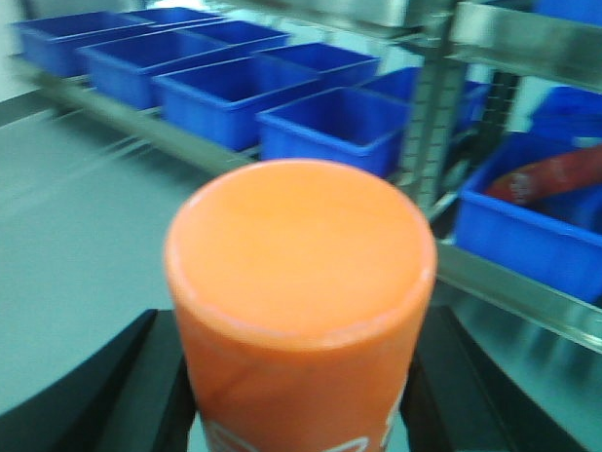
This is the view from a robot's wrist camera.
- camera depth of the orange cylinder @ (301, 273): 87 mm
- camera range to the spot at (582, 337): 1113 mm
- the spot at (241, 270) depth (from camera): 87 mm
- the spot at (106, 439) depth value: 84 mm
